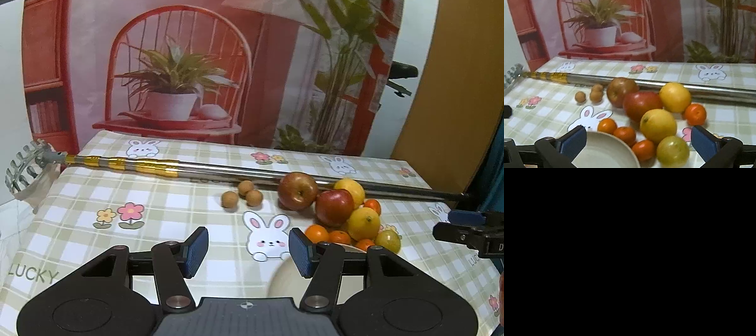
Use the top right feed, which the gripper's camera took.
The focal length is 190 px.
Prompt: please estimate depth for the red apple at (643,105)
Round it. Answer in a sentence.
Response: Looking through the camera, the red apple at (643,105) is about 32 centimeters away.

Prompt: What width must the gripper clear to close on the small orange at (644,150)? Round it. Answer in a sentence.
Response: For the small orange at (644,150), the width is 3 centimeters.

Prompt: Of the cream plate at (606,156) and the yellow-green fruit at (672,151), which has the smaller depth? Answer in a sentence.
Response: Comparing the cream plate at (606,156) with the yellow-green fruit at (672,151), the nearer to the camera is the yellow-green fruit.

